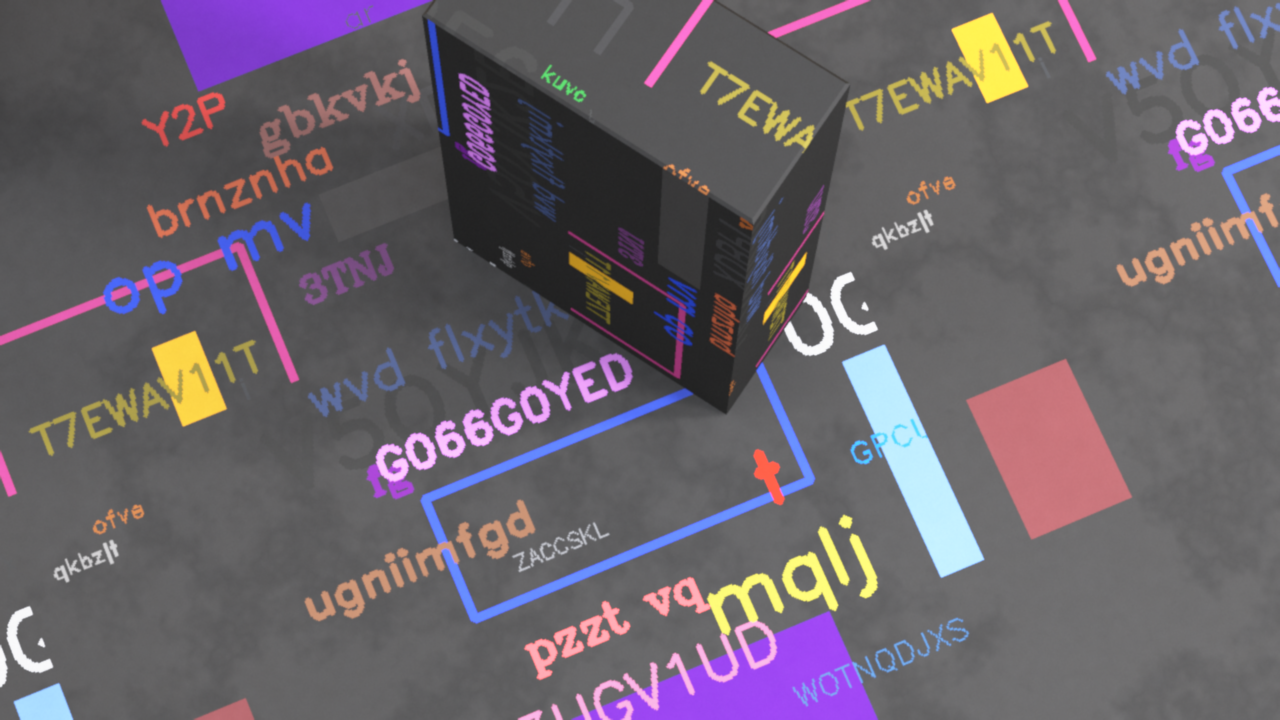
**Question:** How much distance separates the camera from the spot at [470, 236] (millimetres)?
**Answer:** The spot at [470, 236] appears at a camera distance of 892 mm.

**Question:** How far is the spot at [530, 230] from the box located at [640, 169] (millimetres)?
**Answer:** The actual distance between the spot at [530, 230] and the box located at [640, 169] is close to 106 mm.

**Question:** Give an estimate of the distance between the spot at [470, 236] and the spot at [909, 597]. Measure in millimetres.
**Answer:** A string stretched from the spot at [470, 236] to the spot at [909, 597] would measure 154 mm.

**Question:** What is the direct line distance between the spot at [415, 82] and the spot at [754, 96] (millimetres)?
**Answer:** Straight-line distance, the spot at [415, 82] to the spot at [754, 96]: 201 mm.

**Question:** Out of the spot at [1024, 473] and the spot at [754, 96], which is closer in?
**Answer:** When the spot at [1024, 473] and the spot at [754, 96] are compared by distance to the camera, the closer is the spot at [754, 96].

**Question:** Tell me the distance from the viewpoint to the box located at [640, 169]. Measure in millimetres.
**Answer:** The box located at [640, 169] has a depth from the camera of 748 mm.

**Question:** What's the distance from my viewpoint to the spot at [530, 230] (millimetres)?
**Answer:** The camera is separated from the spot at [530, 230] by 850 mm.

